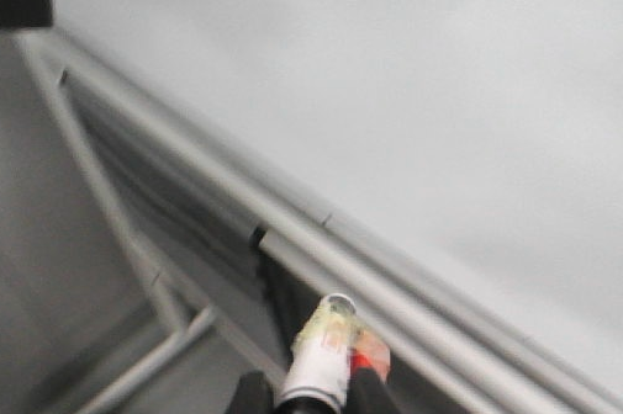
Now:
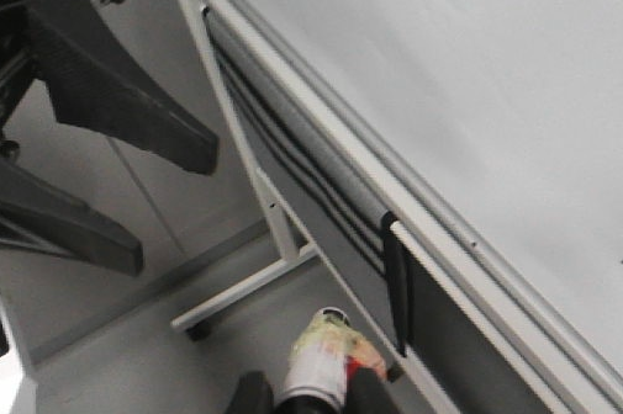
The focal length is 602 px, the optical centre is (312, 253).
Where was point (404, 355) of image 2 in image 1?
hidden
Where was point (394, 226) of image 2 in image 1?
[262, 241]
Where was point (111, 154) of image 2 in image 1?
out of view
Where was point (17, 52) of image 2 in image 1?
out of view
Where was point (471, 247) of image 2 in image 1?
[327, 221]
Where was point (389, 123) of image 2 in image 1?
[235, 130]
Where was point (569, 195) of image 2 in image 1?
[383, 130]
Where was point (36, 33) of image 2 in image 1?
out of view
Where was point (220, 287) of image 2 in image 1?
[110, 383]
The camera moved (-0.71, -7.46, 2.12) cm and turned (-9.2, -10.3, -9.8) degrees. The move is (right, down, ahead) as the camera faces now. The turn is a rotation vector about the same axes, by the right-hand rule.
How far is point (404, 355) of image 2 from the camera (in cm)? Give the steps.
Match in image 1: hidden, so can't triangulate
Depth by eye ≈ 75.1 cm
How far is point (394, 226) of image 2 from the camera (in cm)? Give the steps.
Match in image 1: (262, 241)
Lens distortion: small
Corrected for the turn = (262, 241) rotated by (9.2, 10.3, 9.8) degrees = (382, 144)
Parallax in y = 144 - 226 = -82 px
Pixels from centre = 144 - 253 = -109 px
Depth = (focal length * move down - pixels from centre * move ahead) / parallax = (602 * (-7.46) - (-109) * 2.12) / (-82) = (-4490.92 - (-231.08)) / (-82) = -4259.84 / (-82) = 51.9 cm
